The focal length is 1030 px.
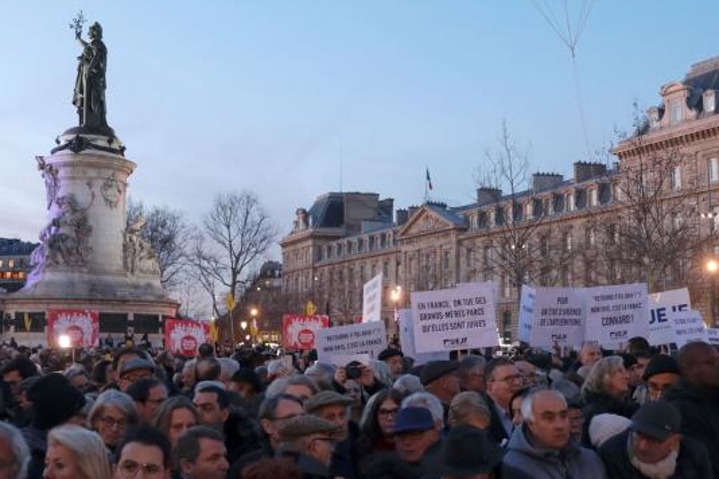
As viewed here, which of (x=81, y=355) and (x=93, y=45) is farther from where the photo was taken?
(x=93, y=45)

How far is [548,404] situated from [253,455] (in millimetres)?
1608

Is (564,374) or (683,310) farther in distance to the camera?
(683,310)

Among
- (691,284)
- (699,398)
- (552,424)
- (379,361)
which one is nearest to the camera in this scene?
(552,424)

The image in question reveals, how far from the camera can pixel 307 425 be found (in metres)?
5.76

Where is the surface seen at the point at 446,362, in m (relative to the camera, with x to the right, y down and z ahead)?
(0.75, 1.06, 8.89)

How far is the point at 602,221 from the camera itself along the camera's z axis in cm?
7305

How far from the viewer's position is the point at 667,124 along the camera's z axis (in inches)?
2739

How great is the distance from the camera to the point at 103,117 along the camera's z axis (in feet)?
135

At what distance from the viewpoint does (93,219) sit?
3923 centimetres

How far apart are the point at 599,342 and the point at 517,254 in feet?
87.9

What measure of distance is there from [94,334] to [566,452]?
832 inches

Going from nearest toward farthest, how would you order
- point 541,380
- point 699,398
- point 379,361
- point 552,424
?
1. point 552,424
2. point 699,398
3. point 541,380
4. point 379,361

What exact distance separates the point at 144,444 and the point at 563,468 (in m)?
2.39

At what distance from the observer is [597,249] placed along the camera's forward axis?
224 ft

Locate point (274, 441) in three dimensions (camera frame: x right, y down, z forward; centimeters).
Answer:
(-54, 129, 659)

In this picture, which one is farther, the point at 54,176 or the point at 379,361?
the point at 54,176

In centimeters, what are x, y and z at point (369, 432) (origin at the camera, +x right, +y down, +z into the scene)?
(7, 134, 719)

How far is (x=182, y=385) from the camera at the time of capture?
509 inches

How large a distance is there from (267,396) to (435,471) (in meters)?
2.70

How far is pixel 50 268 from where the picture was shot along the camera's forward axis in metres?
38.9

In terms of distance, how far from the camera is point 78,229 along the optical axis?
38771 millimetres

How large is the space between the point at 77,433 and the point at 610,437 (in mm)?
3212
